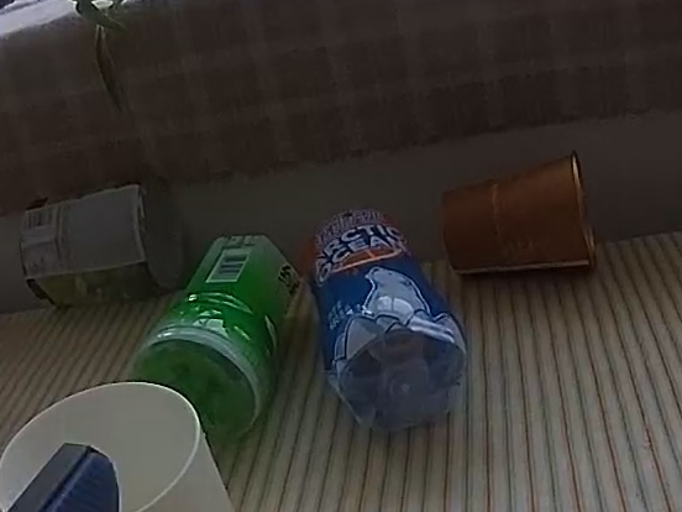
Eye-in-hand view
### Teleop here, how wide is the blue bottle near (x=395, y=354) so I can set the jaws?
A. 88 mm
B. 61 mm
B.

